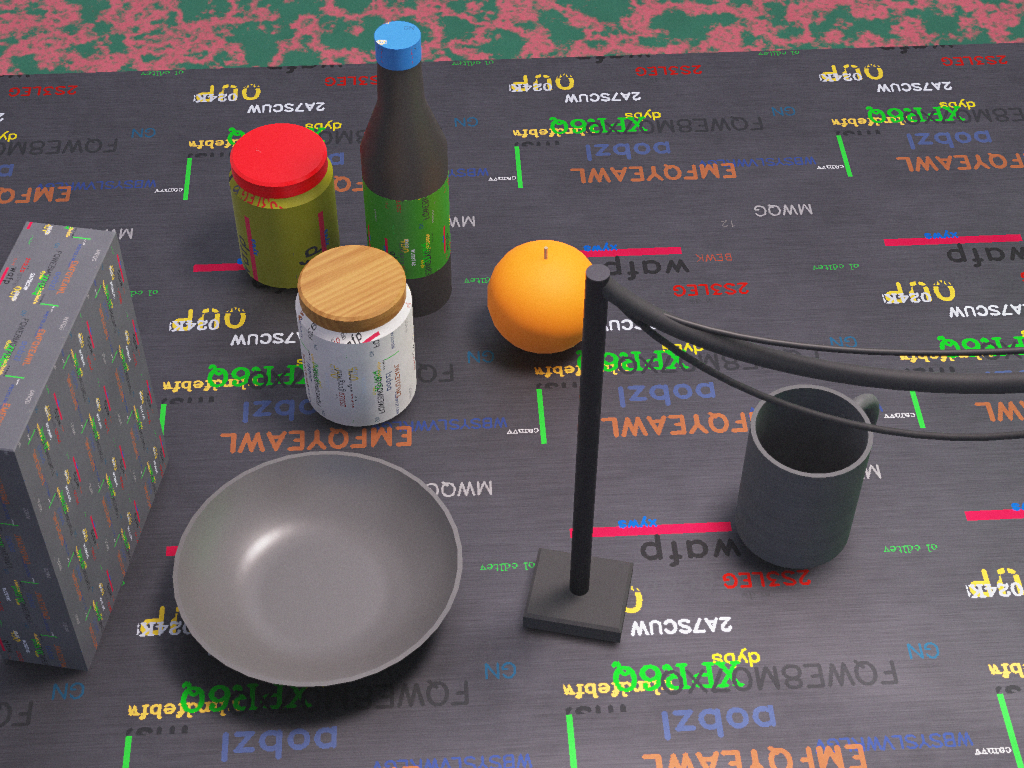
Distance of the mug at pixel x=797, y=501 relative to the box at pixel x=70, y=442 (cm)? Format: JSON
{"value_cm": 43.7}
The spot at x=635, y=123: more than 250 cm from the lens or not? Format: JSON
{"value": false}
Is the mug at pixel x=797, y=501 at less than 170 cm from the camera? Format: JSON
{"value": true}
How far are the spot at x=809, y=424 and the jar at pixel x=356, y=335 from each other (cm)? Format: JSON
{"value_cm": 30.0}
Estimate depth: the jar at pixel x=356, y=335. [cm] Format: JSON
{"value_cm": 110.3}
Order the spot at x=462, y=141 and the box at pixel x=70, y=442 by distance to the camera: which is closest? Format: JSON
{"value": "box at pixel x=70, y=442"}
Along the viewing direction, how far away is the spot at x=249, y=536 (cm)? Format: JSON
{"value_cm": 109.5}
